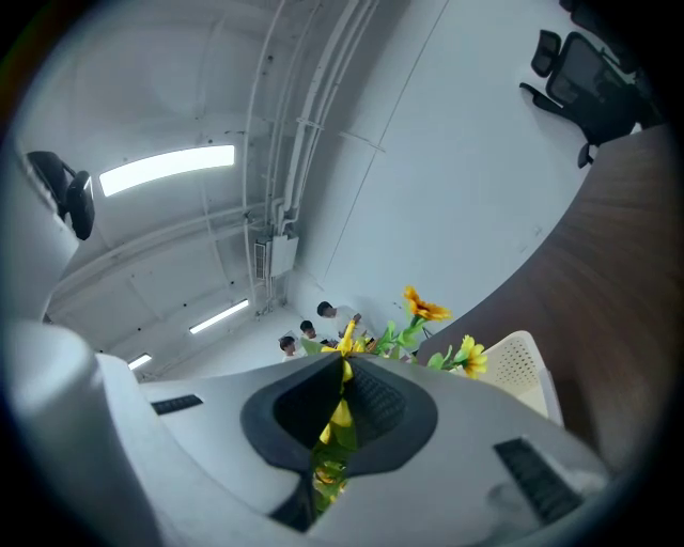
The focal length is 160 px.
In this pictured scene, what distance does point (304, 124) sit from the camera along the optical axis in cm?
128.1

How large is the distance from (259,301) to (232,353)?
1388 mm

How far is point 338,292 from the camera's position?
9.328 feet

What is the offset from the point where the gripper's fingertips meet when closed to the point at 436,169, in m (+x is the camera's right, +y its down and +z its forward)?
(0.878, -0.979, 1.125)

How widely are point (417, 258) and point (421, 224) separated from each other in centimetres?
37.4

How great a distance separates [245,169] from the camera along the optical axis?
4.516ft

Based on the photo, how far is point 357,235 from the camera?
2.125 m

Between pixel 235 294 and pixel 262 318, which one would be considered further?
pixel 262 318

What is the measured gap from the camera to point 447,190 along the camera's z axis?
1254 mm

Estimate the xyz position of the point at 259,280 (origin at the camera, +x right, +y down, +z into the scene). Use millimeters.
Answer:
(-1787, 245, 3222)

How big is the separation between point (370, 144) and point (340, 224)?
3.591 feet

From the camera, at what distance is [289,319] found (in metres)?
4.128

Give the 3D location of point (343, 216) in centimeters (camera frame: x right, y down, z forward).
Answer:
(1.3, -72.1, 213.7)

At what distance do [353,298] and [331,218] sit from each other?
133.1 centimetres

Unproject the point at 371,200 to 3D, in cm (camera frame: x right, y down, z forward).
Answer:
(33.8, -80.9, 179.4)

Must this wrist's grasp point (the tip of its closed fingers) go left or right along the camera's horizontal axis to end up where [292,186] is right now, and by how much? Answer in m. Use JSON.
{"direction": "left", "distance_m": 0.599}

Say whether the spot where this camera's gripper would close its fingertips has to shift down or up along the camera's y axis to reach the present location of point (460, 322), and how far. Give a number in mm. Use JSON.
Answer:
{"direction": "down", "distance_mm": 173}

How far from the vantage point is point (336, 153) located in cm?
179.6

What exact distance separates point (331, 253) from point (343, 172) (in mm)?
1216

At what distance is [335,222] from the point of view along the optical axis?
7.471 feet

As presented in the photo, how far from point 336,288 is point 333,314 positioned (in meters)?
0.521

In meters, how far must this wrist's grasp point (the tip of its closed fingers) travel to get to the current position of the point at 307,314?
4.069

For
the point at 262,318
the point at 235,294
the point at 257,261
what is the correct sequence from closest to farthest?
the point at 257,261 → the point at 235,294 → the point at 262,318

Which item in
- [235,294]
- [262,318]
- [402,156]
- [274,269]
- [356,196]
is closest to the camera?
[402,156]

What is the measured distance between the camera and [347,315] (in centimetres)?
242.7

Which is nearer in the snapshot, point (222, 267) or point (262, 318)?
point (222, 267)

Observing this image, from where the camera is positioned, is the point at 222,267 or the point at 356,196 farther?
the point at 222,267
